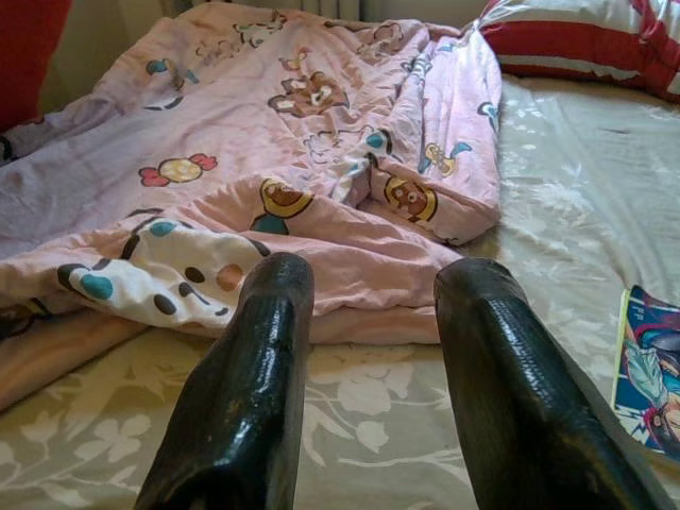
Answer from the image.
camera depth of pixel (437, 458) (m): 0.37
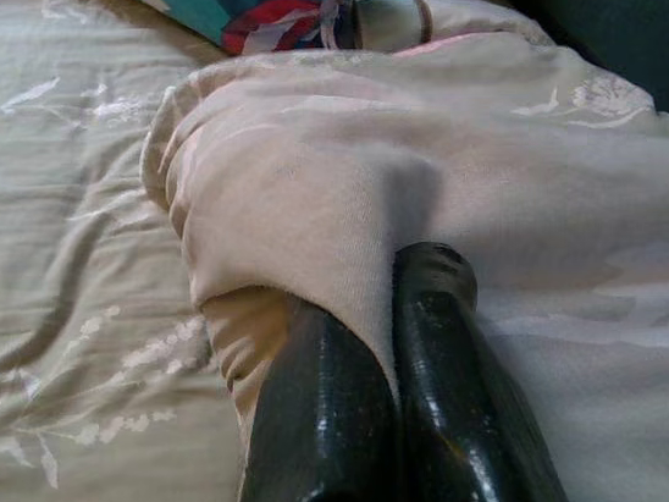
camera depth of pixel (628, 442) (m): 0.09
